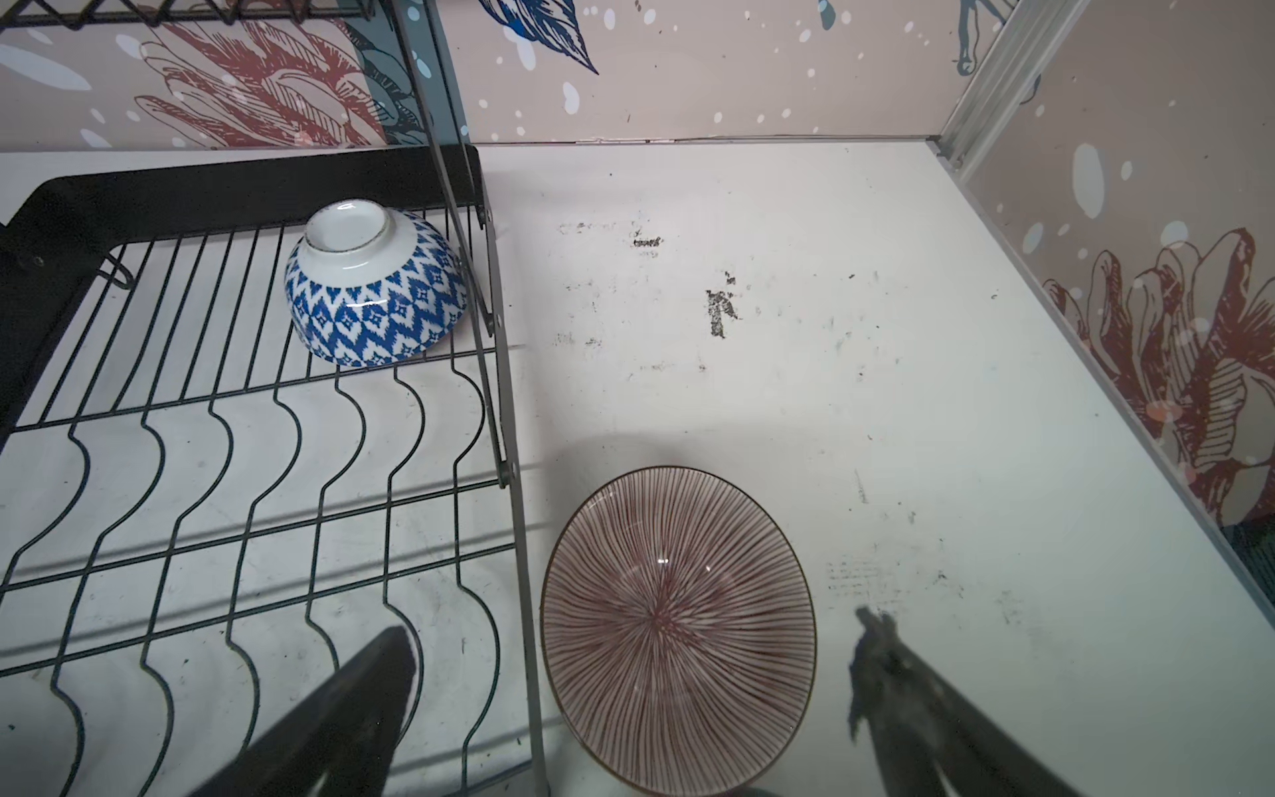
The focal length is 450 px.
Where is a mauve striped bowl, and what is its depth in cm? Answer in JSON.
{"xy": [675, 604], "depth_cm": 22.4}
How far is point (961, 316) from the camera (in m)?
0.37
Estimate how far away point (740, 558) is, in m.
0.22
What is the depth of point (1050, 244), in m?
0.45
